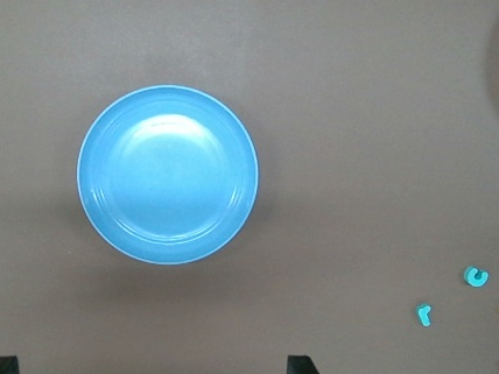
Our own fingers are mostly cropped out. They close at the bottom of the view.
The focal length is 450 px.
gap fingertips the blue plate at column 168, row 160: 359 mm
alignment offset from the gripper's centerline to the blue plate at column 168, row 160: 7 mm left, 71 mm up
